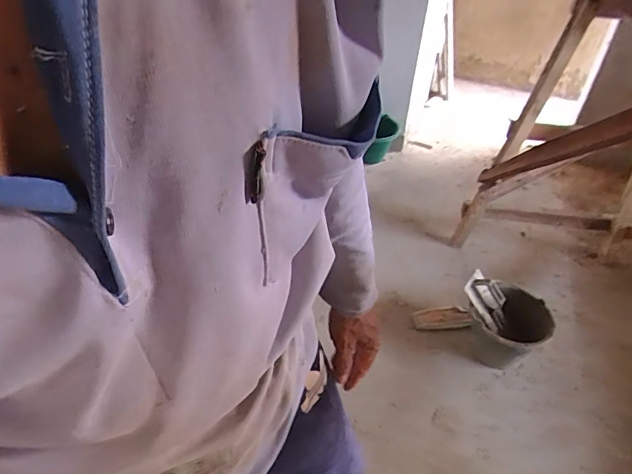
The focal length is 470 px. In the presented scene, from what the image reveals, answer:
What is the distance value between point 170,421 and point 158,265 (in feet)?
0.333

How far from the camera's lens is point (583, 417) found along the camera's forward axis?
1360 mm

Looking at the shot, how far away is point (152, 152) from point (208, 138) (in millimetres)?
22

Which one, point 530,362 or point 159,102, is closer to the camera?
point 159,102

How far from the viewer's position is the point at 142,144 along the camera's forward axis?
176 millimetres

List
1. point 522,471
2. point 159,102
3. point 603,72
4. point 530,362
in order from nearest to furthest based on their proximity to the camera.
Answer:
point 159,102 → point 522,471 → point 530,362 → point 603,72

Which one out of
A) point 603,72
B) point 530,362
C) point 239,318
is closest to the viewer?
point 239,318

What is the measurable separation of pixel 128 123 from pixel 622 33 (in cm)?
190.0

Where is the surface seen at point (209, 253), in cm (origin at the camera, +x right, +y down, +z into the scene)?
(-4.8, 0.8, 21.1)

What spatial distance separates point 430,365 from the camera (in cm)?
146.4

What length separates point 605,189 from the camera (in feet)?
6.168

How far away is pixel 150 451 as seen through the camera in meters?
0.268

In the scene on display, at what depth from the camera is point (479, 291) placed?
4.642ft

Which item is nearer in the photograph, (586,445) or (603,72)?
(586,445)

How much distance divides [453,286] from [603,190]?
0.792 m

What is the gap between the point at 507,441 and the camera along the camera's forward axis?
4.226ft

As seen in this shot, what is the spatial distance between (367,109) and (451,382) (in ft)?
4.385

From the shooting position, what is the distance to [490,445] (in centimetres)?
127.7

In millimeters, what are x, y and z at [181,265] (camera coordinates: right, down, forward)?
(-60, 13, 210)

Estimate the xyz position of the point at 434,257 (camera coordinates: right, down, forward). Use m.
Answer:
(0.468, 0.081, 1.862)

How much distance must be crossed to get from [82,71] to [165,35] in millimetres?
31

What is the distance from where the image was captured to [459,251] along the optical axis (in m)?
1.772

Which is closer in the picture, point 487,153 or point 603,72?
point 603,72
